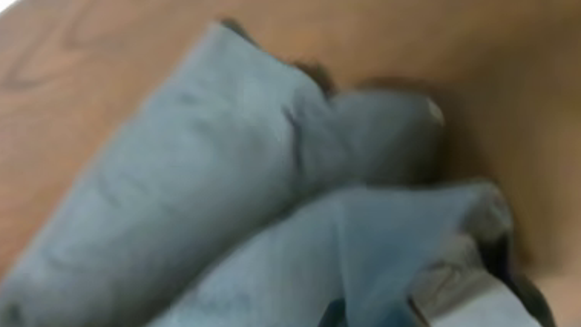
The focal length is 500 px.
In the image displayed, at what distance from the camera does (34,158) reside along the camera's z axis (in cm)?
53.4

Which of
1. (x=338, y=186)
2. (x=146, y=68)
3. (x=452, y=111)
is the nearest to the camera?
(x=452, y=111)

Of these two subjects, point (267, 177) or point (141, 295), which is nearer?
point (267, 177)

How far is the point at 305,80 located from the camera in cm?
39.8

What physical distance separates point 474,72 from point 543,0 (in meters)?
0.068

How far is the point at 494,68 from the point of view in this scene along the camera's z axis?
0.328 metres

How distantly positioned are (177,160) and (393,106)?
19.5 cm

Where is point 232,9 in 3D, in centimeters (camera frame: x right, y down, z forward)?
(-5.0, -13.6, 45.0)

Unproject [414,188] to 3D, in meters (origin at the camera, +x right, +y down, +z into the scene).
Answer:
(0.086, 0.017, 0.335)

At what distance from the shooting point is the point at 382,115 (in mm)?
355

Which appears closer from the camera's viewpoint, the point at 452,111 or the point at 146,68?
the point at 452,111

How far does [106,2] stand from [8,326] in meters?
0.322

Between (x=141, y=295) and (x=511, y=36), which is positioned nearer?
(x=511, y=36)

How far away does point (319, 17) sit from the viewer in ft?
1.327

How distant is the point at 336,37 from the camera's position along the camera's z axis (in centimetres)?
39.4

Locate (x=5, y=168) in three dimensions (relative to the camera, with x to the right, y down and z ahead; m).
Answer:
(-0.288, 0.004, 0.553)

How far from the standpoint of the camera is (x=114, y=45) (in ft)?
1.682

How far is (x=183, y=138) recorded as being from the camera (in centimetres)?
44.3

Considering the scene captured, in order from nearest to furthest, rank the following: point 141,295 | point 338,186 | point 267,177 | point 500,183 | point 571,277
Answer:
point 571,277 < point 500,183 < point 338,186 < point 267,177 < point 141,295

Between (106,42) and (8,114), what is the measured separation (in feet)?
0.465

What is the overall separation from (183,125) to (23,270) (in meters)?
0.214

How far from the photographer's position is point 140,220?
44.8cm

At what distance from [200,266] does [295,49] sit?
0.190m
